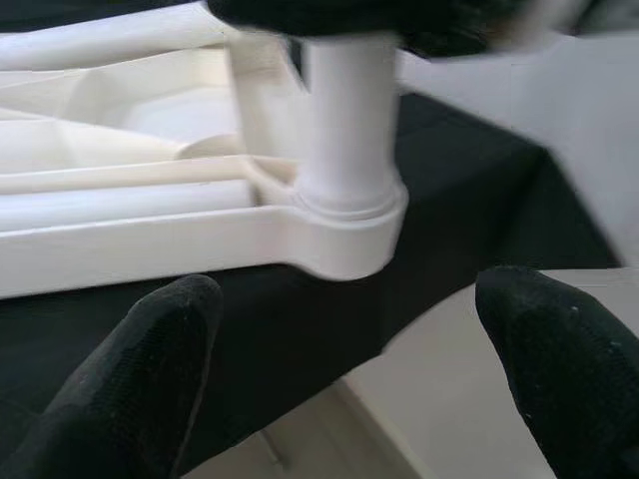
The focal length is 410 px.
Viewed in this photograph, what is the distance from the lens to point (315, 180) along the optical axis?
0.212m

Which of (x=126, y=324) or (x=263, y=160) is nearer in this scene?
(x=126, y=324)

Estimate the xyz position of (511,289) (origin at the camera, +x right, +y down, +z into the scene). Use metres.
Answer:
(0.040, 0.011, 0.086)

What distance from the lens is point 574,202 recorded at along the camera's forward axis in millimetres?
339

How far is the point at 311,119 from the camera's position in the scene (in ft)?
0.639

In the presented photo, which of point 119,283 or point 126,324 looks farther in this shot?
point 119,283

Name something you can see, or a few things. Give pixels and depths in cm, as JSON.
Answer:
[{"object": "corner socket", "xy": [344, 224], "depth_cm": 20.8}]

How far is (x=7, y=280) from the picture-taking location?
209mm

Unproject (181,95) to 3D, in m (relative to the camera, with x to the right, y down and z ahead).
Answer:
(-0.132, -0.135, 0.377)

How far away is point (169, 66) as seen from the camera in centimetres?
38.0

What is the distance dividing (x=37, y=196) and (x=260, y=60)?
10.22 inches

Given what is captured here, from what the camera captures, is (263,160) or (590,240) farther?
(590,240)

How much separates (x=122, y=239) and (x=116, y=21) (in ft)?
0.932

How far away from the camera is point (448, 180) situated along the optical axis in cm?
31.5

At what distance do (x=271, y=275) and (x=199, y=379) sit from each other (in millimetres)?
149

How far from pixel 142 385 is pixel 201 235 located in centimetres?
15.9

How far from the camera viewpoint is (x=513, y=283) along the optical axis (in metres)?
0.087

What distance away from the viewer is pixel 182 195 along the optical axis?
22.1 cm
